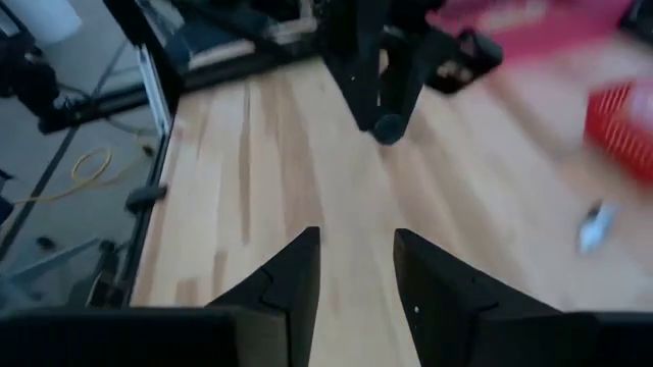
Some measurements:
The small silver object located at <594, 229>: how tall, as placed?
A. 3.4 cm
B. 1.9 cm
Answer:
B
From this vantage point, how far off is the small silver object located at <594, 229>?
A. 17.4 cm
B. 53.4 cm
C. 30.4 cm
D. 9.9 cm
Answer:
C
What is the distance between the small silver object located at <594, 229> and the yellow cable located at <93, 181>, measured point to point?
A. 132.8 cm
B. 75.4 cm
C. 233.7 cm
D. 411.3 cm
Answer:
C
